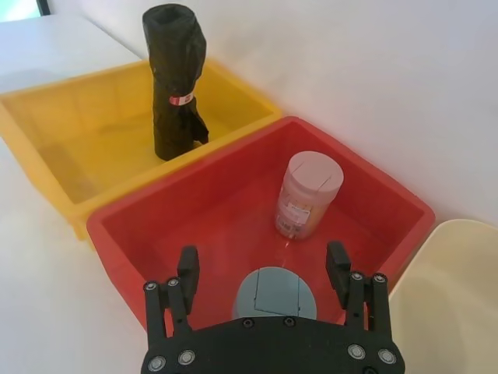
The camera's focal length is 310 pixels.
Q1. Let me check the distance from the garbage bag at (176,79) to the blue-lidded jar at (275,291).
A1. Straight line: 20.2cm.

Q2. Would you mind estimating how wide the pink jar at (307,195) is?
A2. I'd estimate 4.5cm.

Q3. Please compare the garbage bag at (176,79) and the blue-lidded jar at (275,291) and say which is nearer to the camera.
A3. The blue-lidded jar is closest.

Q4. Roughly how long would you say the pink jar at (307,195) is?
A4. close to 8.7cm

